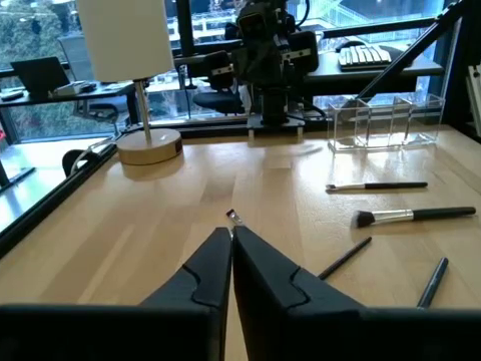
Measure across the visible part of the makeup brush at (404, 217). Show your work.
Physical size ≈ 13.5 cm
Endpoints: (352, 219), (471, 215)
Size in the image = √((471 − 352)² + (219 − 215)²) = 119 px
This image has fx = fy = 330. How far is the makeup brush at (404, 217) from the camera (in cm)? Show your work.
Depth = focal length × physical size ÷ size in the image = 330 × 13.5 ÷ 119 = 37.4 cm
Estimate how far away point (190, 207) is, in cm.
49.1
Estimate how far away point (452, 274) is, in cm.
30.6
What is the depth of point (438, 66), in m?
0.663
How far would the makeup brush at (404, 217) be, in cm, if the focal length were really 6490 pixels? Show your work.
Depth = focal length × physical size ÷ size in the image = 6490 × 13.5 ÷ 119 = 736.3 cm
